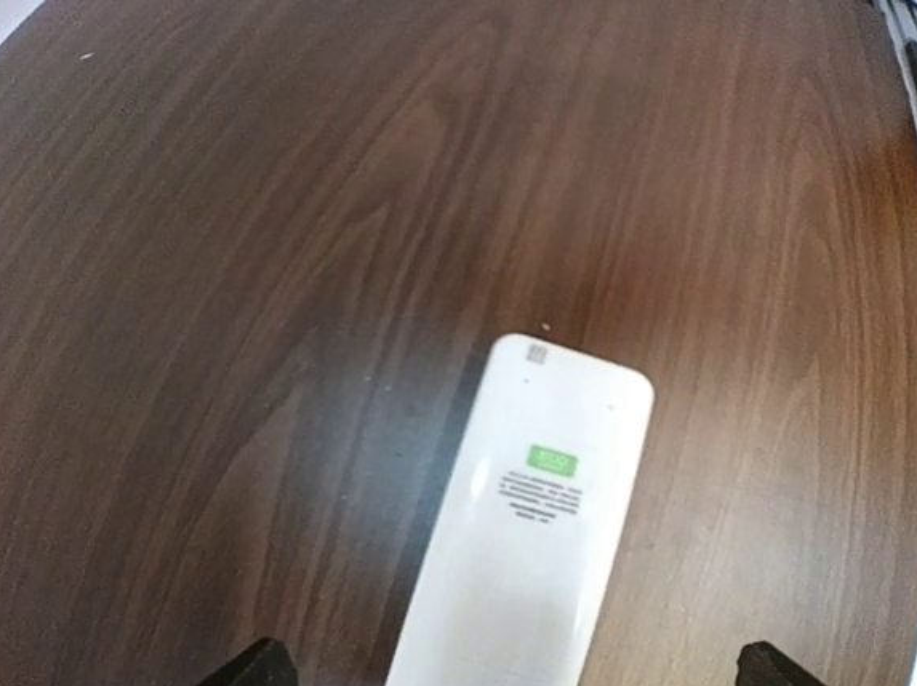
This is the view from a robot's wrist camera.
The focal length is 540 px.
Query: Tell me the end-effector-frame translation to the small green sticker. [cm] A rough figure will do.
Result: right 1cm, up 0cm, forward 8cm
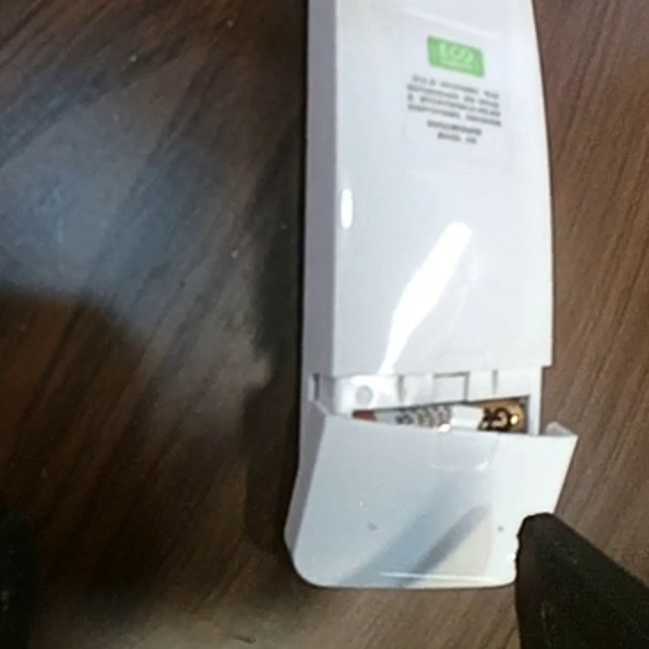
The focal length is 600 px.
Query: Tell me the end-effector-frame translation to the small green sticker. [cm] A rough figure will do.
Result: right 3cm, up 7cm, forward 6cm
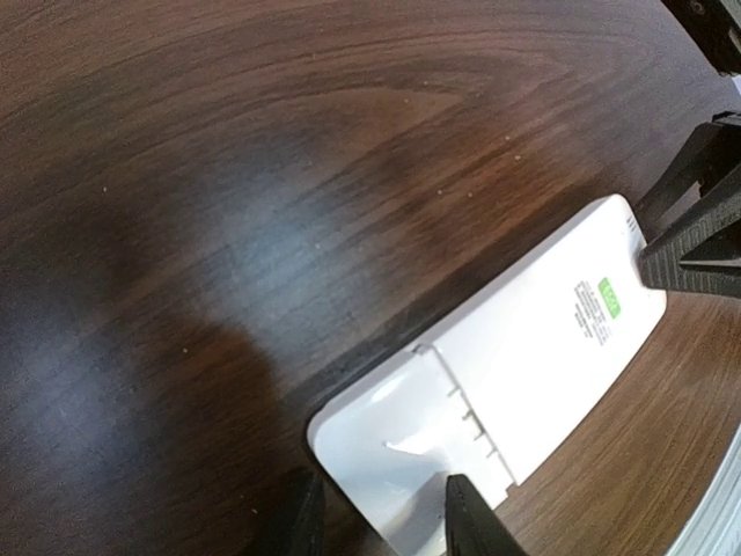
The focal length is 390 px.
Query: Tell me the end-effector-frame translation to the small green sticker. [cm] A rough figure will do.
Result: right 8cm, up 4cm, forward 5cm
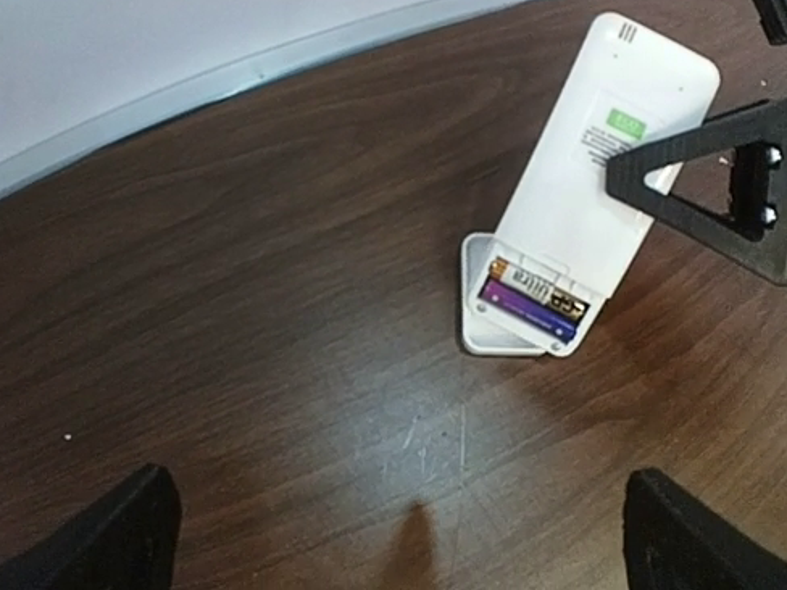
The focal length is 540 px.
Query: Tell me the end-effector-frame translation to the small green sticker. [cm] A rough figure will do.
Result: right 8cm, up 4cm, forward 13cm
